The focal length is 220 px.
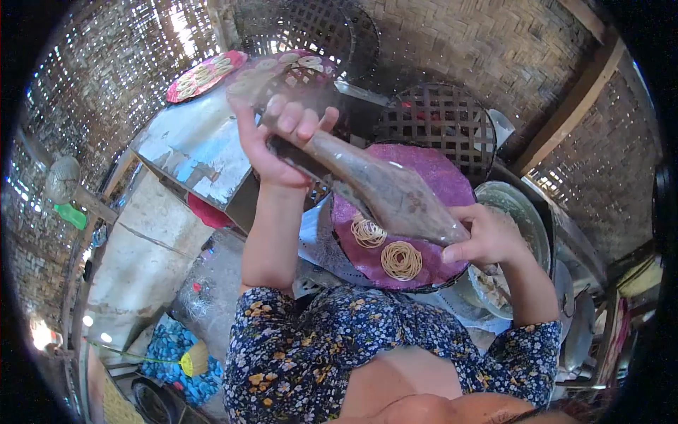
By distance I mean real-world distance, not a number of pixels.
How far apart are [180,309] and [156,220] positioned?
0.742 metres

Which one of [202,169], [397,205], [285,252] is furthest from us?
[202,169]

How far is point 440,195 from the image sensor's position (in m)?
0.473

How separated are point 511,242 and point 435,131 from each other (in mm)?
529

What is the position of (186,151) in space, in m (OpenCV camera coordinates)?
(-0.413, -0.167, 0.461)

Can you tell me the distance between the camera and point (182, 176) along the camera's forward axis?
0.430 meters

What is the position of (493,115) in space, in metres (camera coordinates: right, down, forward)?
(0.553, -0.347, 0.570)

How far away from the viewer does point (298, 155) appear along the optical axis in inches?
8.70

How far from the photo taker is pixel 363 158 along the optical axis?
196 millimetres

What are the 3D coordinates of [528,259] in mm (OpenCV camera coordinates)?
(241, 58, 192)

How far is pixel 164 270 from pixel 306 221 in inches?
43.07

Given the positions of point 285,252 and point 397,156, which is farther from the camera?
point 397,156

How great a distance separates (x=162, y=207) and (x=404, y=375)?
1159 millimetres

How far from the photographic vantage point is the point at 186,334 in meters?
1.064

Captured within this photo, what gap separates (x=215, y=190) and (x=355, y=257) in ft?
1.083

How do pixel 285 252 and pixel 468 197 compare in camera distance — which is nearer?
pixel 285 252

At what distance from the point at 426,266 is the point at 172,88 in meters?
1.070

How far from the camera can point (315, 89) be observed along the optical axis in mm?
527

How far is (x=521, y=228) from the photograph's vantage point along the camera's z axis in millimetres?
576

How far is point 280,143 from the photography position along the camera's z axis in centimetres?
21.5

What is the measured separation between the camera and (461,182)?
1.584 ft

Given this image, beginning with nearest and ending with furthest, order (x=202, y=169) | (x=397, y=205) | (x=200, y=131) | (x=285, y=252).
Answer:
(x=397, y=205), (x=285, y=252), (x=202, y=169), (x=200, y=131)
